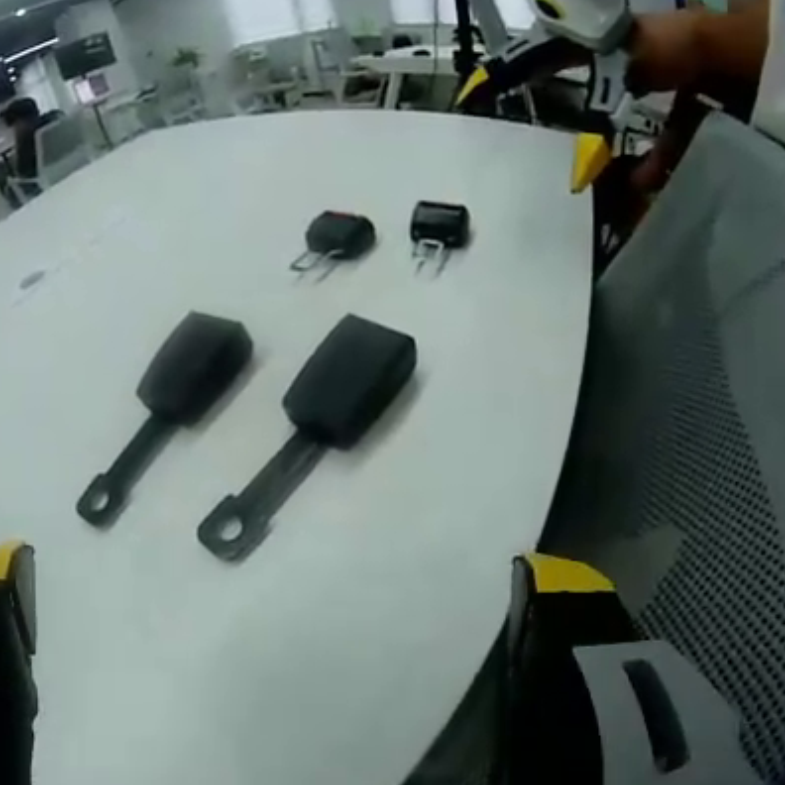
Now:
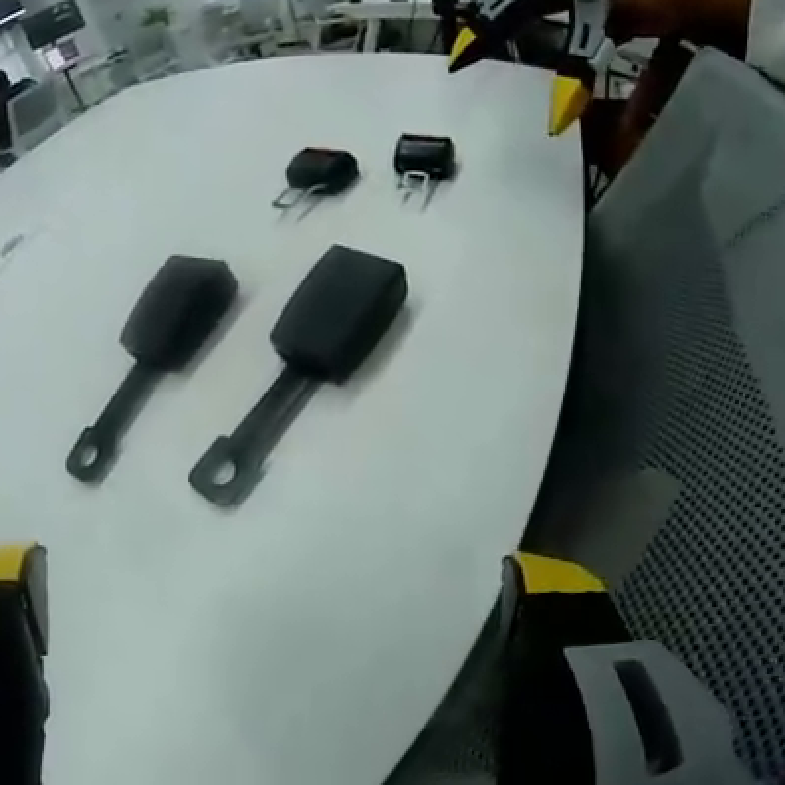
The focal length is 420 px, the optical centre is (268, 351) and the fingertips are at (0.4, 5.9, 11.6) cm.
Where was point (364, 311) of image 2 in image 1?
[373, 381]
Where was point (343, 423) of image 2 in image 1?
[349, 487]
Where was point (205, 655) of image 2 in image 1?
[201, 695]
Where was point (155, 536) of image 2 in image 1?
[160, 583]
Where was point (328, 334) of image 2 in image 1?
[337, 401]
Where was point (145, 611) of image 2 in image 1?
[146, 651]
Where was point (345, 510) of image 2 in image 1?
[345, 570]
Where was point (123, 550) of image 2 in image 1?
[128, 593]
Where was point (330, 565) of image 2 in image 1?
[327, 620]
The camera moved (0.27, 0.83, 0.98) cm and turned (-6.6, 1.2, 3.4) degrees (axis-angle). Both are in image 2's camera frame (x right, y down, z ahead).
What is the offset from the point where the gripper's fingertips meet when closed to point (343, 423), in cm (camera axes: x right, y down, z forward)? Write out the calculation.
Match in image 1: (349, 487)
Lens distortion: small
With the camera's turn undone = (349, 487) rotated by (6.6, -1.2, -3.4) degrees = (344, 430)
Parallax in y = 430 - 423 = 7 px, too small to triangulate
Estimated depth ≈ 19.8 cm
Right of the camera = (x - centre x) · depth / focal length = (343 - 268) · 19.8 / 420 = 3.5 cm
Down from the camera = (y - centre y) · depth / focal length = (423 - 351) · 19.8 / 420 = 3.4 cm
From the fingertips = (right, down, depth) - fingertips = (3.5, 3.4, 19.8) - (0.4, 5.9, 11.6) = (3.1, -2.5, 8.2) cm
Between the fingers? no
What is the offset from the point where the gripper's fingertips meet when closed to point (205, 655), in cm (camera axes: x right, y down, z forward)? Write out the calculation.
Match in image 1: (201, 695)
Lens distortion: too large to triangulate
Estimated depth ≈ 14.1 cm
Right of the camera ≈ -2.6 cm
Down from the camera ≈ 12.7 cm
From the fingertips = (right, down, depth) - fingertips = (-2.6, 12.7, 14.1) - (0.4, 5.9, 11.6) = (-3.0, 6.8, 2.5) cm
Between the fingers? no
